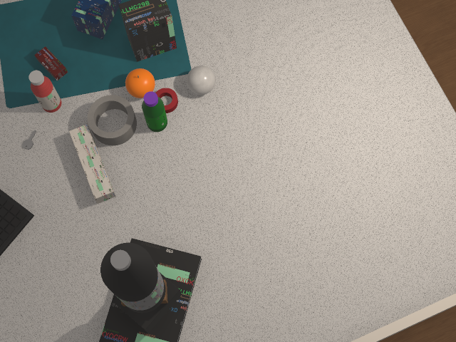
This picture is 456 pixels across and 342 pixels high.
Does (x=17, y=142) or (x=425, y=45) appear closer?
(x=17, y=142)

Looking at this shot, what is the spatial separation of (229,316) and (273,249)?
0.569 ft

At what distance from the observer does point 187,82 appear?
1.672 meters

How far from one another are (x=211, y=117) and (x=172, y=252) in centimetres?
33.2

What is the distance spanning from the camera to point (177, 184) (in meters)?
1.642

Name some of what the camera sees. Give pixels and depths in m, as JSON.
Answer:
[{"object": "bottle", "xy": [133, 277], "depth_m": 1.180}]

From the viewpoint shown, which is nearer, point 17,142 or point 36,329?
point 36,329

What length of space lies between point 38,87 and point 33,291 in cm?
43.8

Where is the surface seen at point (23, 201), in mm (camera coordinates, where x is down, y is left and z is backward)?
(69, 456, -1632)

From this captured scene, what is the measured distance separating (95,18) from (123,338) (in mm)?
725

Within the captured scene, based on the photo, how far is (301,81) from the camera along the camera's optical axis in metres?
1.718

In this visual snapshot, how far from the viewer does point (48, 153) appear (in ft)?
5.468

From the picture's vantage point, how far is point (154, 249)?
156.9cm

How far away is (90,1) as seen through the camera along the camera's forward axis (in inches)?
67.04

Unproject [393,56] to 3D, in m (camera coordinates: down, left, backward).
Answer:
(-0.271, -0.392, -1.736)

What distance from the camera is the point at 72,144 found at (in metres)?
1.673

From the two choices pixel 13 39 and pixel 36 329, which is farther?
pixel 13 39

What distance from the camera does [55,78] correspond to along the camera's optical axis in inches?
67.70
